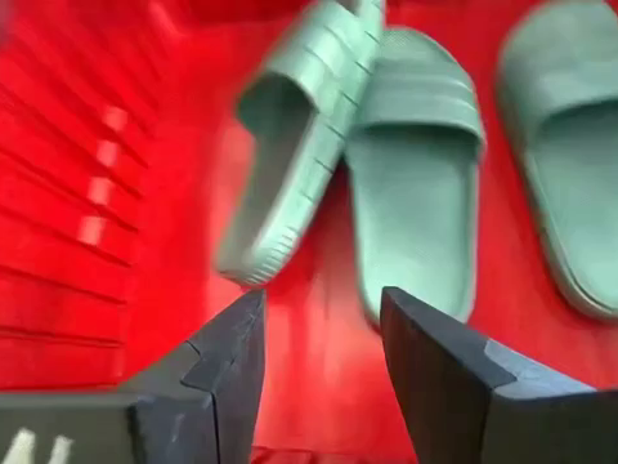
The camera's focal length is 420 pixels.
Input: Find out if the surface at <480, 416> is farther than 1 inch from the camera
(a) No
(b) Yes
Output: (b) Yes
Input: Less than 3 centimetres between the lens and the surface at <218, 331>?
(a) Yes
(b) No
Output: (b) No
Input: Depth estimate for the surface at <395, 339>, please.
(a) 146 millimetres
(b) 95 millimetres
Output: (b) 95 millimetres
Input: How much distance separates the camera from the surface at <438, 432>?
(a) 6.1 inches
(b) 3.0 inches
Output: (b) 3.0 inches
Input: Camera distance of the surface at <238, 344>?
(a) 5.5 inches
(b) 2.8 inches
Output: (b) 2.8 inches
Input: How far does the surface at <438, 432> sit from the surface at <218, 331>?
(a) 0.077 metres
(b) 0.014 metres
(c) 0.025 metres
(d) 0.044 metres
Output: (d) 0.044 metres
